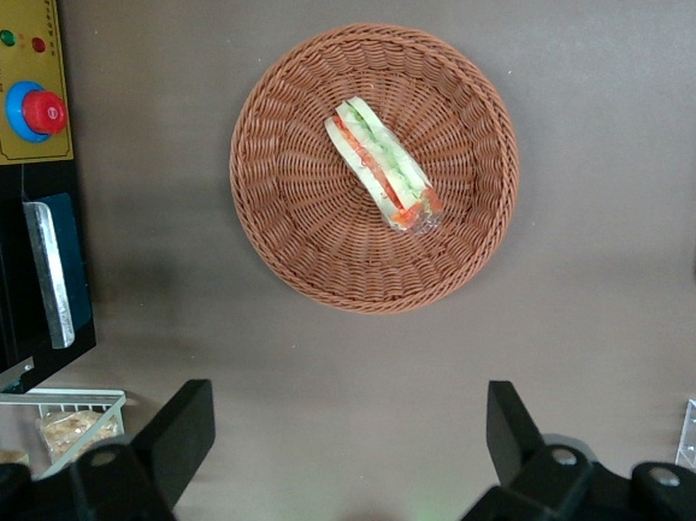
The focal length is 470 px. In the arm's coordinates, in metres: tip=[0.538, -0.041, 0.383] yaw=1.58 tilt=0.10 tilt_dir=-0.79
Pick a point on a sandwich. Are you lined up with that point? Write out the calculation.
Sandwich: pixel (381, 164)
Spot straight below the gripper: (394, 228)
Error right in the picture ≈ -0.012 m
Error up in the picture ≈ 0.056 m
Picture right, in the arm's axes = (cos(yaw), sin(yaw)) = (cos(1.58), sin(1.58)) = (-0.009, 1.000)
Picture up, in the arm's axes = (-sin(yaw), cos(yaw)) = (-1.000, -0.009)
Move = error right · picture right + error up · picture up = -0.012 · (-0.009, 1.000) + 0.056 · (-1.000, -0.009) = (-0.056, -0.013) m
Target = tip + move = (0.538, -0.041) + (-0.056, -0.013) = (0.482, -0.054) m
Distance to move = √((-0.056)² + (-0.013)²) = 0.057 m
Lined up (within 0.02 m)? 0.057 ≥ 0.02, so no
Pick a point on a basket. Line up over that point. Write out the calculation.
Basket: pixel (289, 232)
Spot straight below the gripper: (394, 228)
Error right in the picture ≈ -0.123 m
Error up in the picture ≈ -0.026 m
Picture right, in the arm's axes = (cos(yaw), sin(yaw)) = (cos(1.58), sin(1.58)) = (-0.009, 1.000)
Picture up, in the arm's axes = (-sin(yaw), cos(yaw)) = (-1.000, -0.009)
Move = error right · picture right + error up · picture up = -0.123 · (-0.009, 1.000) + (-0.026) · (-1.000, -0.009) = (0.027, -0.123) m
Target = tip + move = (0.538, -0.041) + (0.027, -0.123) = (0.565, -0.164) m
Distance to move = √(0.027² + (-0.123)²) = 0.126 m
Lined up already (within 0.02 m)? 0.126 ≥ 0.02, so no
